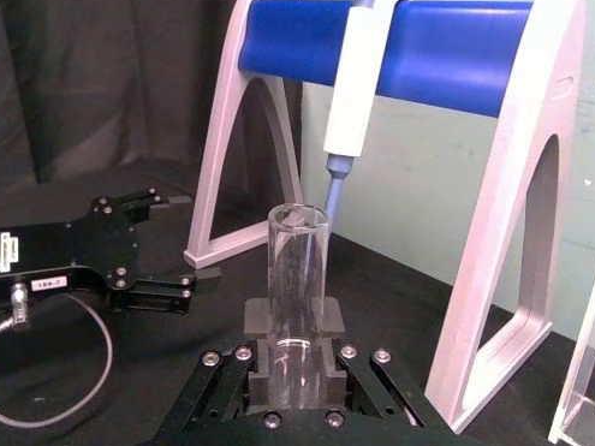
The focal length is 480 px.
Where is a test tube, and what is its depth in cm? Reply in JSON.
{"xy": [297, 225], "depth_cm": 14.0}
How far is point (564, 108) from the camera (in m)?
0.282
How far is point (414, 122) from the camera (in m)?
0.783
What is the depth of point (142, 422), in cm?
32.3
